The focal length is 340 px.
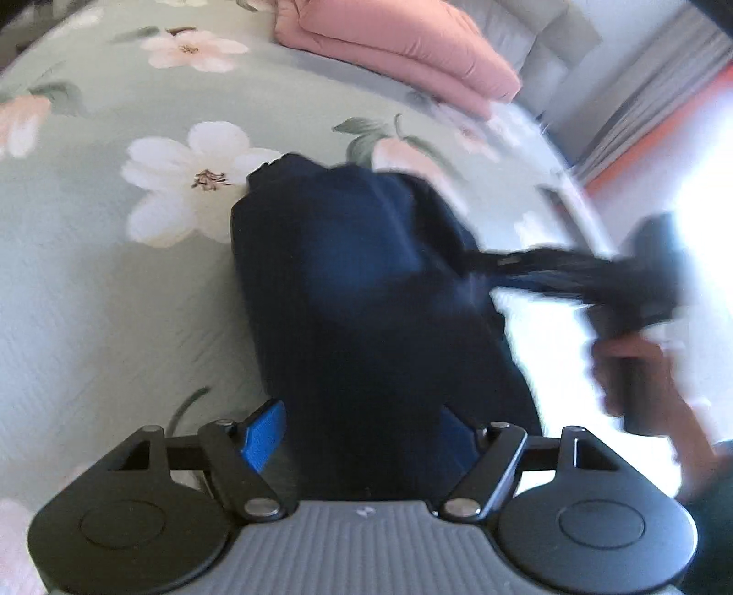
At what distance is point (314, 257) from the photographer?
0.198 meters

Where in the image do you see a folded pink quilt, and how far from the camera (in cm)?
(398, 41), 54.5 cm

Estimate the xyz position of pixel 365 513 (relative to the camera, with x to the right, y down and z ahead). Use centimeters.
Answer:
(0.0, 3.6, 5.9)

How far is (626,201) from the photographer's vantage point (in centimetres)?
134.1

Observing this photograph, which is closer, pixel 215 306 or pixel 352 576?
pixel 352 576

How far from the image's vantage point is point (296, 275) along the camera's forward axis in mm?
194

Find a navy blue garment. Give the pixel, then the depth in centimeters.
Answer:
[366, 293], 19.9 centimeters

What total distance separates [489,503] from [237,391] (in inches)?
8.45

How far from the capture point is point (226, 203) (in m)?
0.303

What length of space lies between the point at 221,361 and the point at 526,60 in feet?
5.338

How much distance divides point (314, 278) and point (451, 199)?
1.286 feet

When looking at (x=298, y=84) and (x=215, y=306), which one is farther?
(x=298, y=84)

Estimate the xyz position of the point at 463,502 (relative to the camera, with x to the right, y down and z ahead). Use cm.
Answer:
(2.0, 3.7, 6.1)

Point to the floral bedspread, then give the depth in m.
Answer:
(114,284), 0.219 m

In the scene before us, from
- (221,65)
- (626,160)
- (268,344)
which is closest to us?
(268,344)

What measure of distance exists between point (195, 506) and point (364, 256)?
0.178m

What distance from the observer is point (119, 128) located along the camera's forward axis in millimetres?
271

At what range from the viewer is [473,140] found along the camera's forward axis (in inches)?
27.64

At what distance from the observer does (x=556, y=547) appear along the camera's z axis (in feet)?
0.143

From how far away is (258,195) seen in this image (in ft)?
0.744
